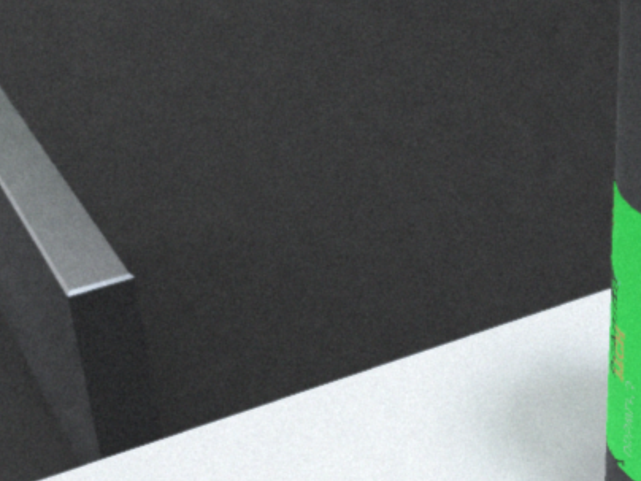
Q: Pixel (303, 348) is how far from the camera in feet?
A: 7.1 feet
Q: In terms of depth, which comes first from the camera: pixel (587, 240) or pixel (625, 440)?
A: Pixel (625, 440)
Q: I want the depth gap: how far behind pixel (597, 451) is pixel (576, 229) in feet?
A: 5.9 feet
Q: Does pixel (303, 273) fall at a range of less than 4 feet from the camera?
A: No
